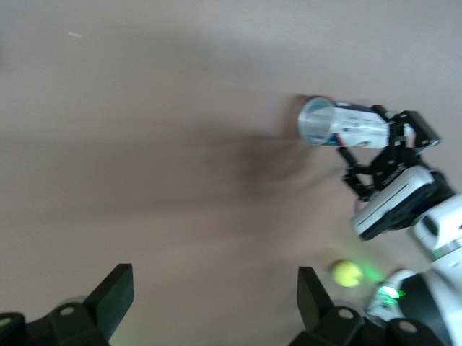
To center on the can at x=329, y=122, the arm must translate right.
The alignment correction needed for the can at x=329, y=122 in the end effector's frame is 16 centimeters to the right and 12 centimeters up.
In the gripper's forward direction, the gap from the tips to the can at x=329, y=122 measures 28 centimeters.
